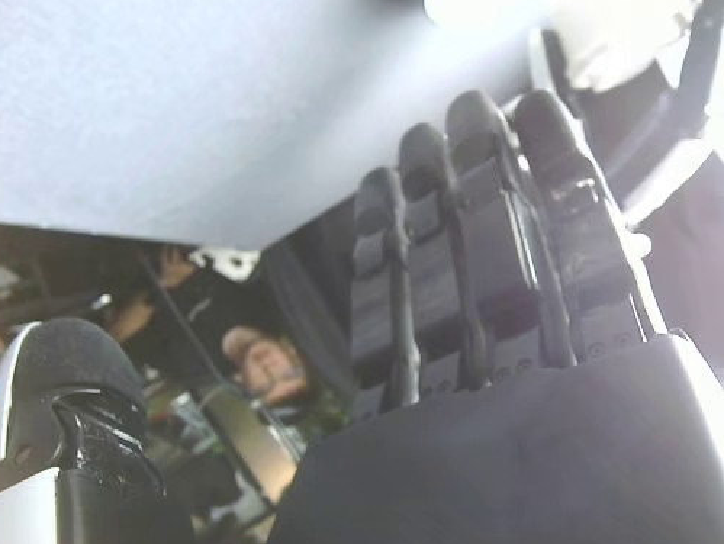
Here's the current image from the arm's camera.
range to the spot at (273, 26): 32.8 centimetres.
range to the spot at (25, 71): 25.6 centimetres.
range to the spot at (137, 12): 26.1 centimetres.
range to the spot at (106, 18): 25.4 centimetres.
